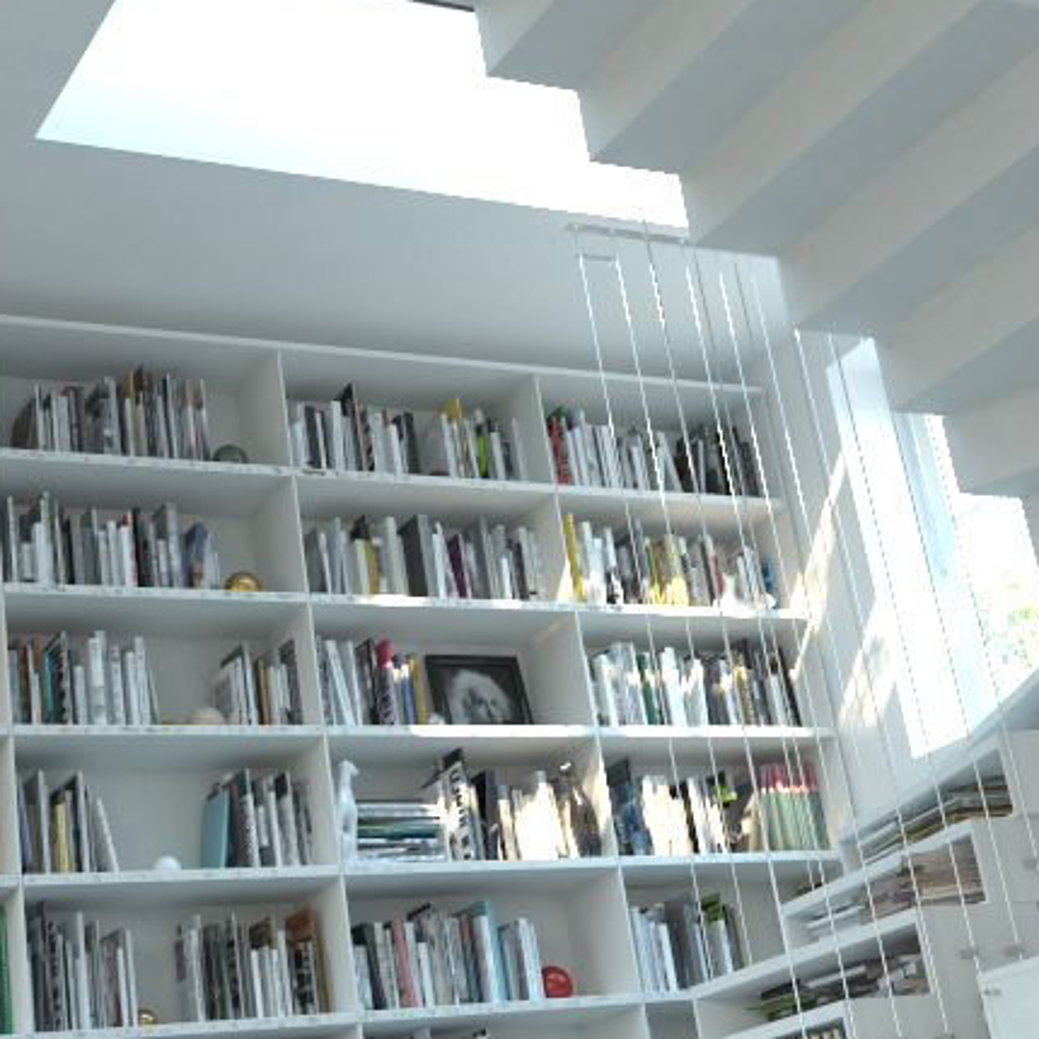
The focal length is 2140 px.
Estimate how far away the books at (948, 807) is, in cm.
498.8
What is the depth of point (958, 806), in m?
4.982
